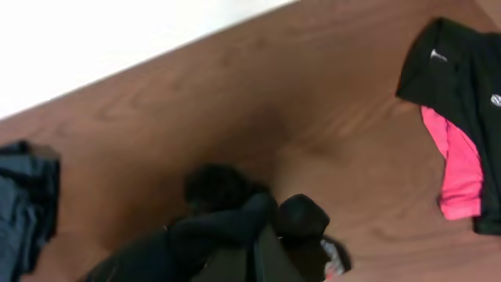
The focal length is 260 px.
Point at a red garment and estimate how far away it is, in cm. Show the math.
Pixel: (463, 175)
Endpoints: (447, 120), (467, 216)
Size in the image = sqrt((467 - 447)^2 + (216 - 120)^2) = 98 px
Physical size: about 17.4 cm
Depth = focal length * physical size / size in the image = 260 * 17.4 / 98 = 46.2 cm
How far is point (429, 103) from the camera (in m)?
0.487
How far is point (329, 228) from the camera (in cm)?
46.5
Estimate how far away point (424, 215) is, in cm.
44.6
